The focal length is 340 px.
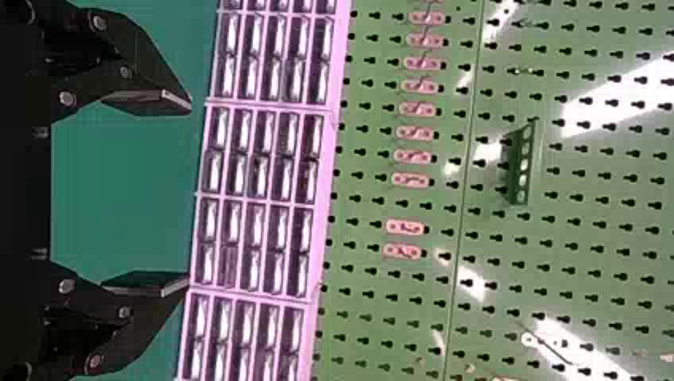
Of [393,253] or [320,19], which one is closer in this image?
[320,19]

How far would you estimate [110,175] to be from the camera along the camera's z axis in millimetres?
442

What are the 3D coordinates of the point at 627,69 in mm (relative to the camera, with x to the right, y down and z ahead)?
(581, -252, 683)

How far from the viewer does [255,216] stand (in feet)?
1.946

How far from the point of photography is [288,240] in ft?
1.905

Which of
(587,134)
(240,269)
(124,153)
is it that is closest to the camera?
(124,153)

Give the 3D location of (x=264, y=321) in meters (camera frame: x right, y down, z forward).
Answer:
(-0.127, 0.220, 0.588)

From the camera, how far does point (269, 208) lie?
586 mm

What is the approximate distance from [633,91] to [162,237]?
36.42 inches

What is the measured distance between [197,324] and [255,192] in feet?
0.826

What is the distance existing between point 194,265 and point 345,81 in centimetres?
48.0

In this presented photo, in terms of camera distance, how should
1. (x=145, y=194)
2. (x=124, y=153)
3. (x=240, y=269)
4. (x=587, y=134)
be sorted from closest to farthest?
(x=124, y=153) < (x=145, y=194) < (x=240, y=269) < (x=587, y=134)

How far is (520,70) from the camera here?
70.6cm

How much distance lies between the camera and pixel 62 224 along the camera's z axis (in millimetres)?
378

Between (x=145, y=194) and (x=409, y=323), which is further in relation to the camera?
(x=409, y=323)

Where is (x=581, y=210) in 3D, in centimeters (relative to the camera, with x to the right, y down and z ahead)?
(48.9, 3.4, 68.6)

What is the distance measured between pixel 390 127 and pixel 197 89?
0.380 meters

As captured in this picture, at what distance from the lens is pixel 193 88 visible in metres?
0.575

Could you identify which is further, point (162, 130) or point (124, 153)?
point (162, 130)

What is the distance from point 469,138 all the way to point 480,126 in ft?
0.114

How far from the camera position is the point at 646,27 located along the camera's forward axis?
68.2 centimetres

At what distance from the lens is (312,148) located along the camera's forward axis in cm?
58.0

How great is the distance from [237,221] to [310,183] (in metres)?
0.144
